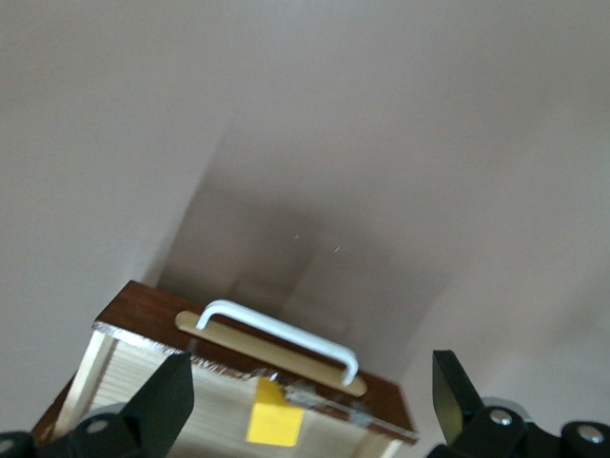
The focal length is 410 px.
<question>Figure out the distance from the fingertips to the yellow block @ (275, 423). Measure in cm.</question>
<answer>28.9 cm</answer>
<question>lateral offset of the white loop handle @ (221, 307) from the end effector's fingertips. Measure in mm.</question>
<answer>left 98 mm</answer>
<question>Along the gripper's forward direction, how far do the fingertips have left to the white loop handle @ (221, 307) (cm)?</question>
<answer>21.2 cm</answer>
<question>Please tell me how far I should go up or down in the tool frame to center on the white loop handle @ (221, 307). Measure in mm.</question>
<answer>down 57 mm</answer>
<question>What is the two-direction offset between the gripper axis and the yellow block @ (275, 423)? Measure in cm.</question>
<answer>left 5.1 cm; down 17.9 cm</answer>
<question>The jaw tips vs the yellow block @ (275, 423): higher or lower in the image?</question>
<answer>higher</answer>
